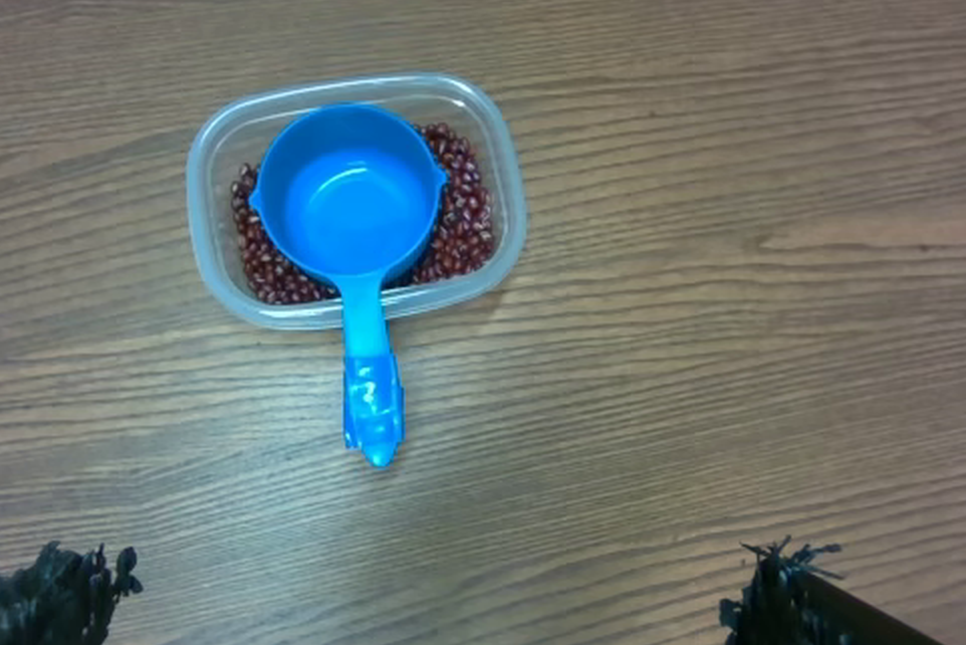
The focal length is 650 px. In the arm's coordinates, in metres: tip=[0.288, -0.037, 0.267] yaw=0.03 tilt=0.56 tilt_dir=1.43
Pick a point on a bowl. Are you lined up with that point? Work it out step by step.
Bowl: pixel (430, 99)
Where the gripper would land: (381, 472)
Error right in the image ≈ 0.020 m
Error up in the image ≈ 0.193 m
Image right, in the arm's axes = (cos(yaw), sin(yaw)) = (cos(0.03), sin(0.03)) = (1.000, 0.030)
Image up, in the arm's axes = (-sin(yaw), cos(yaw)) = (-0.030, 1.000)
Move = error right × image right + error up × image up = 0.020 × (1.000, 0.030) + 0.193 × (-0.030, 1.000) = (0.014, 0.194) m
Goal = tip + move = (0.288, -0.037) + (0.014, 0.194) = (0.302, 0.157) m
Distance to move = √(0.014² + 0.194²) = 0.195 m
Lined up (within 0.02 m)? 0.195 ≥ 0.02, so no
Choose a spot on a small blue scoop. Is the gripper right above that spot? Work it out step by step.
Small blue scoop: pixel (346, 199)
Where the gripper would land: (381, 472)
Error right in the image ≈ -0.023 m
Error up in the image ≈ 0.149 m
Image right, in the arm's axes = (cos(yaw), sin(yaw)) = (cos(0.03), sin(0.03)) = (1.000, 0.030)
Image up, in the arm's axes = (-sin(yaw), cos(yaw)) = (-0.030, 1.000)
Move = error right × image right + error up × image up = -0.023 × (1.000, 0.030) + 0.149 × (-0.030, 1.000) = (-0.027, 0.148) m
Goal = tip + move = (0.288, -0.037) + (-0.027, 0.148) = (0.261, 0.111) m
Distance to move = √((-0.027)² + 0.148²) = 0.150 m
Lined up (within 0.02 m)? 0.150 ≥ 0.02, so no
